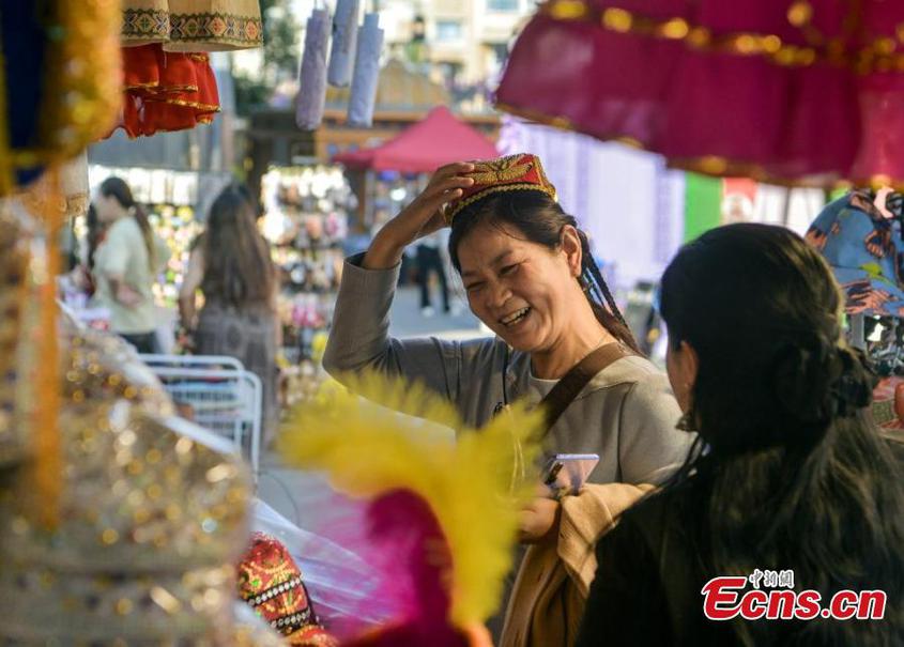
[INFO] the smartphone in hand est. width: 0.07 m.
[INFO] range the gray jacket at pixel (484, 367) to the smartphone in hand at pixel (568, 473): 0.43 m.
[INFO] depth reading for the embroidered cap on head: 2.59 m.
